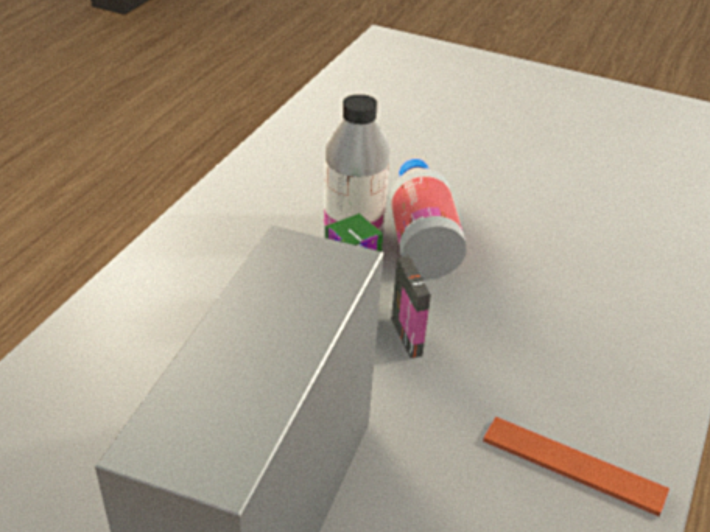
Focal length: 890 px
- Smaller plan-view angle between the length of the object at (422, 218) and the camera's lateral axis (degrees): 85 degrees
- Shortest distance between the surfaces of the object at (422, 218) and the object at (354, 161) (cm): 0.7 cm
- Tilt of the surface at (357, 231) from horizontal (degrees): 0 degrees
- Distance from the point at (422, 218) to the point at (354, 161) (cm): 7.8 cm
